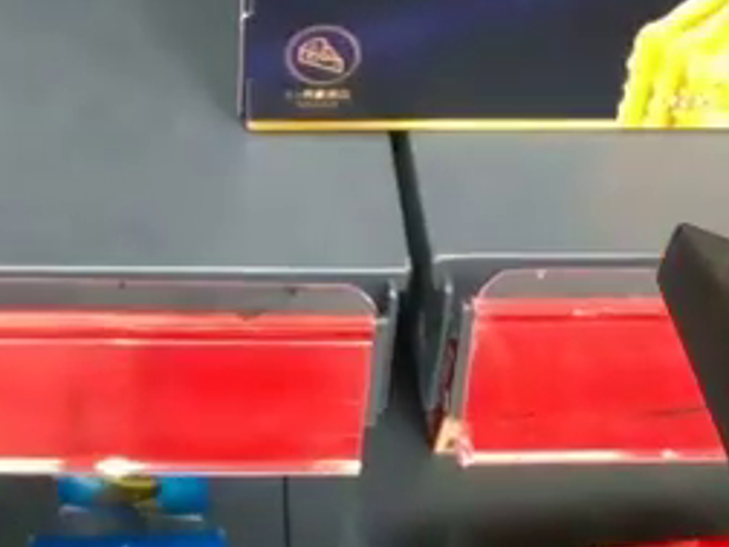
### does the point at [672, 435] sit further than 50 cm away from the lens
no

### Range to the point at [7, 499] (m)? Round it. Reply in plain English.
The camera sees the point at [7, 499] at a depth of 0.57 m.

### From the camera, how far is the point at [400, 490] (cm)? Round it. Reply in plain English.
The point at [400, 490] sits 62 cm from the camera.

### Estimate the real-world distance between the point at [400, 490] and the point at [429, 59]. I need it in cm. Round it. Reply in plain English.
A straight line from the point at [400, 490] to the point at [429, 59] would be 44 cm long.

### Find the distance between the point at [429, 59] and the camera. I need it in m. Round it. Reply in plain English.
In camera coordinates, the point at [429, 59] has a depth of 0.22 m.

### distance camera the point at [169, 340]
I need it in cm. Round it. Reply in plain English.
From where the picture was taken, the point at [169, 340] is about 20 cm away.

